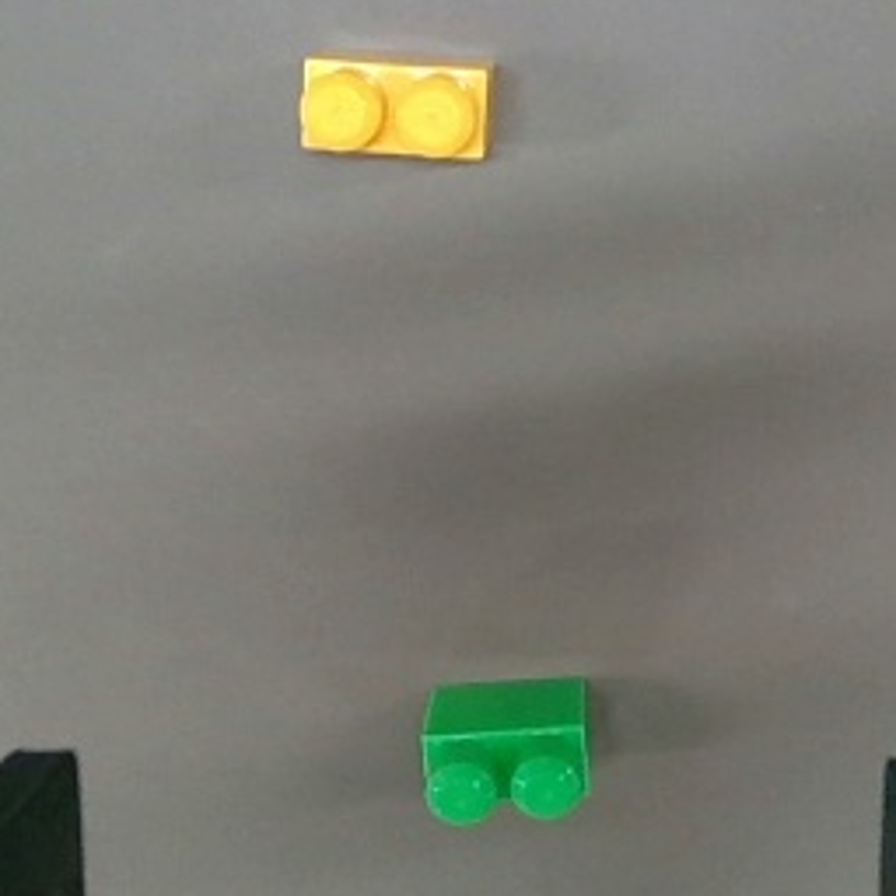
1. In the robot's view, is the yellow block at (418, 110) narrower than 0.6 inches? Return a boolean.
false
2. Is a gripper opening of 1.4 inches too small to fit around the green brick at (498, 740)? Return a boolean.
true
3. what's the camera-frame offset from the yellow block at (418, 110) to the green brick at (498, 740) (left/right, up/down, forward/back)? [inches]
0.9 inches right / 9.2 inches down / 2.3 inches forward
